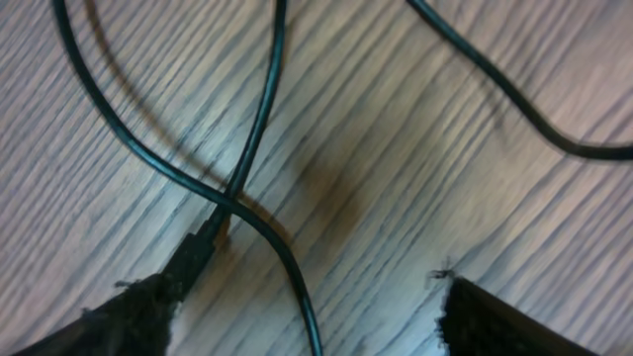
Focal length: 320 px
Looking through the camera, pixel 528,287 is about fourteen centimetres away.
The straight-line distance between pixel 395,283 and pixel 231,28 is thirteen centimetres.
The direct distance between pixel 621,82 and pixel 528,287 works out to ten centimetres.
